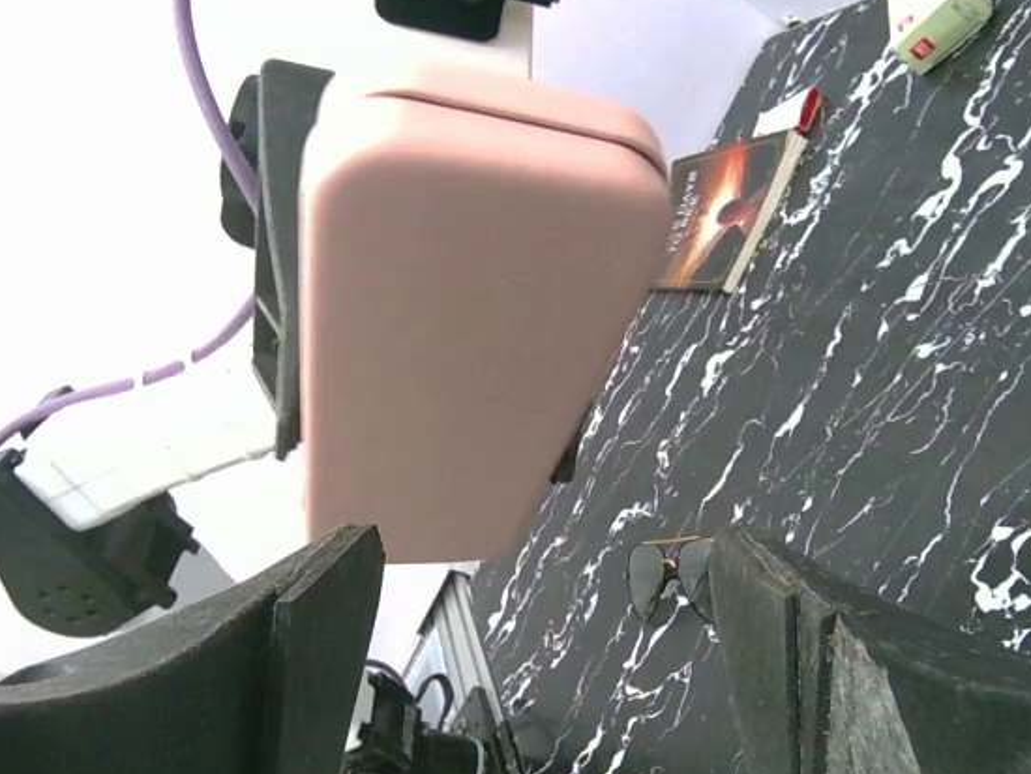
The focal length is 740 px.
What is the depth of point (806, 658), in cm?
9.4
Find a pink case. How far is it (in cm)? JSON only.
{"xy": [488, 220], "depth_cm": 13.5}
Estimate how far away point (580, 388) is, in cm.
17.9
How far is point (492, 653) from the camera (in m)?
0.747
